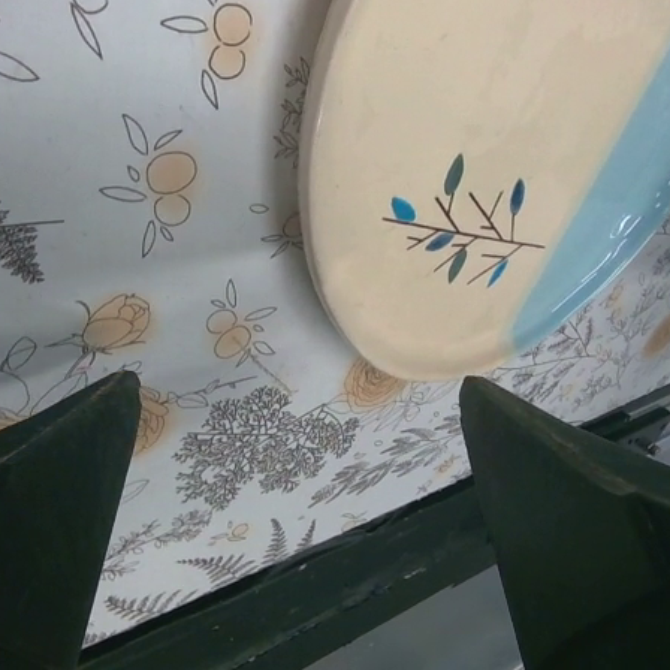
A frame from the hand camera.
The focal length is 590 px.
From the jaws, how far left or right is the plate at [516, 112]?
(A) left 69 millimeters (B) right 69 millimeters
B
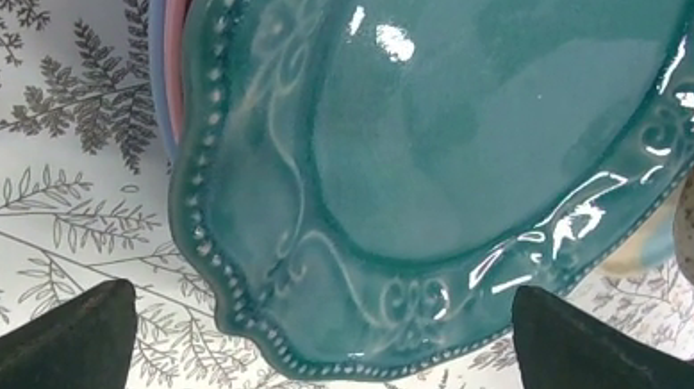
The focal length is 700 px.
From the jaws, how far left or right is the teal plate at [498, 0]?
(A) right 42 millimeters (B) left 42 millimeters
A
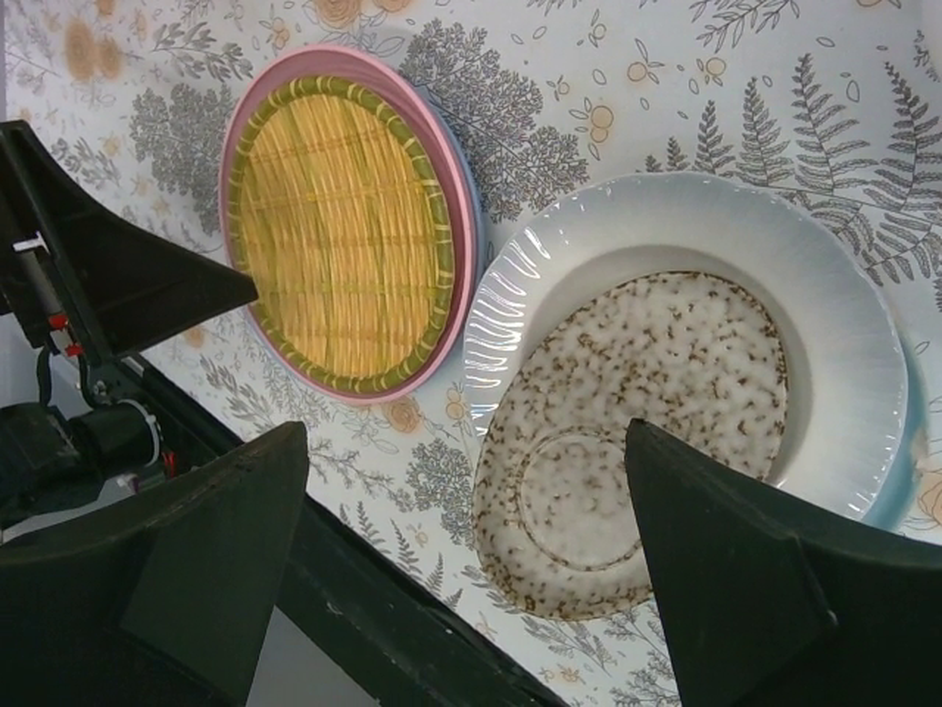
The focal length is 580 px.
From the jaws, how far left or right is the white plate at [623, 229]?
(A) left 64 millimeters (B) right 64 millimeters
B
